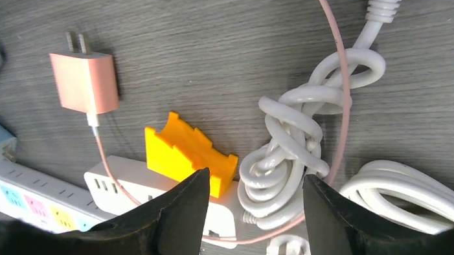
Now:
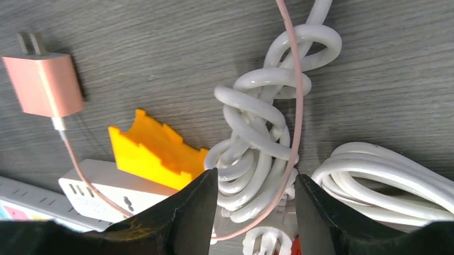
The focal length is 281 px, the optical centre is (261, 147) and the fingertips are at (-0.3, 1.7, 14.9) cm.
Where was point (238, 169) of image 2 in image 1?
[272, 178]
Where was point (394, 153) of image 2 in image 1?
[421, 174]
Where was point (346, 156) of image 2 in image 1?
[374, 173]
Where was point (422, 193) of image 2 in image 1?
[447, 213]
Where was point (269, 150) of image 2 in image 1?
[305, 163]
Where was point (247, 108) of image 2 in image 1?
[289, 120]
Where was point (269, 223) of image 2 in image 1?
[294, 232]
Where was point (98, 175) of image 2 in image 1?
[126, 172]
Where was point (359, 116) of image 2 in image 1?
[390, 135]
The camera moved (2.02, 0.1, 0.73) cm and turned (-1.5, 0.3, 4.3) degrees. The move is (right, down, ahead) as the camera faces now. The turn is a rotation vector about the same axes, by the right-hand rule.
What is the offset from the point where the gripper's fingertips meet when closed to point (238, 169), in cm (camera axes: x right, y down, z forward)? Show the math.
Same point in image 1: (272, 178)
Lens distortion: small
Without the rotation = (272, 178) rotated by (1.5, -0.3, -4.3) degrees = (273, 170)
Disparity in x = 273 - 238 = 35 px
Pixels from centre = 273 - 261 = 12 px
Depth = (focal length × move right - pixels from centre × move ahead) / disparity = (281 × 2.02 - 12 × 0.73) / 35 = (567.62 - 8.76) / 35 = 558.86 / 35 = 16.0 cm
Right of the camera = (x - centre x) × depth / focal length = (238 - 261) × 16.0 / 281 = -1.3 cm
Down from the camera = (y - centre y) × depth / focal length = (169 - 147) × 16.0 / 281 = 1.3 cm
Offset = (right, down, depth) - fingertips = (-1.3, 1.3, 16.0) - (-0.3, 1.7, 14.9) = (-1.0, -0.4, 1.1) cm
Is that point where the fingertips would close? maybe
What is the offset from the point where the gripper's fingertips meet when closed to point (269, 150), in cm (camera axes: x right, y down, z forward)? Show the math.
Same point in image 1: (305, 163)
Lens distortion: small
Without the rotation = (305, 163) rotated by (1.5, -0.3, -4.3) degrees = (304, 152)
Disparity in x = 304 - 269 = 35 px
Pixels from centre = 304 - 261 = 43 px
Depth = (focal length × move right - pixels from centre × move ahead) / disparity = (281 × 2.02 - 43 × 0.73) / 35 = (567.62 - 31.39) / 35 = 536.23 / 35 = 15.3 cm
Right of the camera = (x - centre x) × depth / focal length = (269 - 261) × 15.3 / 281 = 0.4 cm
Down from the camera = (y - centre y) × depth / focal length = (150 - 147) × 15.3 / 281 = 0.2 cm
Offset = (right, down, depth) - fingertips = (0.4, 0.2, 15.3) - (-0.3, 1.7, 14.9) = (0.7, -1.5, 0.4) cm
Is that point where the fingertips would close? maybe
